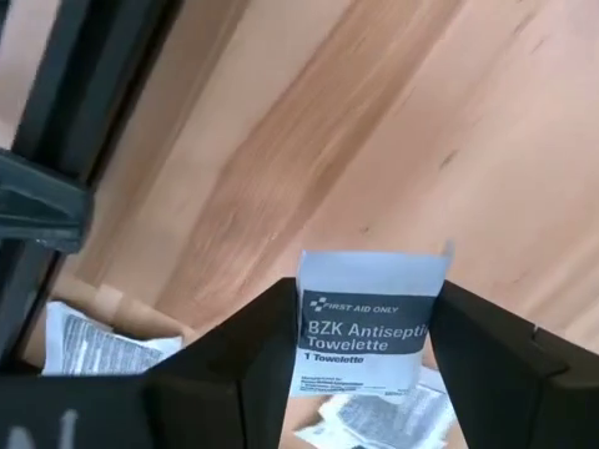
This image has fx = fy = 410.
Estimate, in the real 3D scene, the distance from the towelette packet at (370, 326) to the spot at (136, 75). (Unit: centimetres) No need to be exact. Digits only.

10

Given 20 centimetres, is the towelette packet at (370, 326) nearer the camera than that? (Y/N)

Y

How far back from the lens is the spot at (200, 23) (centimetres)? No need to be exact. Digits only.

12

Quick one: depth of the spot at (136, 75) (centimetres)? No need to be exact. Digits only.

12

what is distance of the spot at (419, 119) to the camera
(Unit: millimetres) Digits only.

124

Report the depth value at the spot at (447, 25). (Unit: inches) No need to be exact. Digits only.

4

